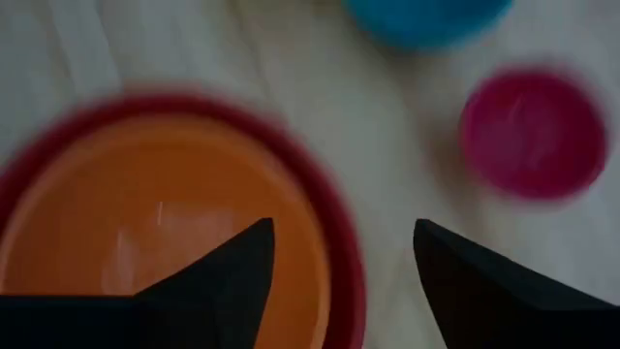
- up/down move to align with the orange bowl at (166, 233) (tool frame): Down by 2.9 in.
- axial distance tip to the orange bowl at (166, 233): 4.7 in.
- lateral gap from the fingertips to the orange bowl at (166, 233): Left by 4.9 in.
